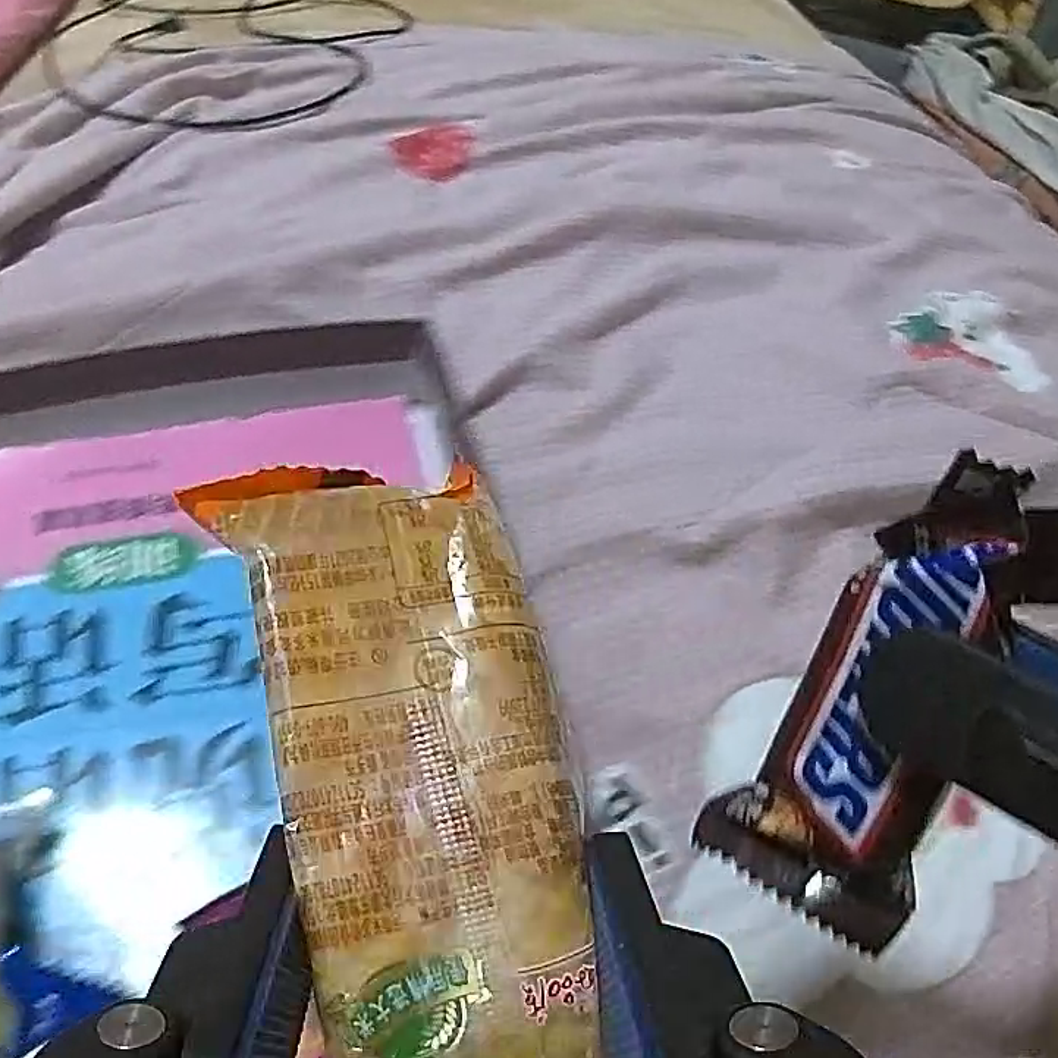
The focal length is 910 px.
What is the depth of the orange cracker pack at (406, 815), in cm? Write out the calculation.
True span ≈ 3.6 cm
Edge pixels: (286, 842), (569, 780)
Apparent span = √((569 − 286)² + (842 − 780)²) = 290 px
Depth = focal length × true span ÷ apparent span = 910 × 3.6 ÷ 290 = 11.3 cm
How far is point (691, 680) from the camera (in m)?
0.27
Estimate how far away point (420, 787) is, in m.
0.11
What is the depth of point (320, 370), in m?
0.32
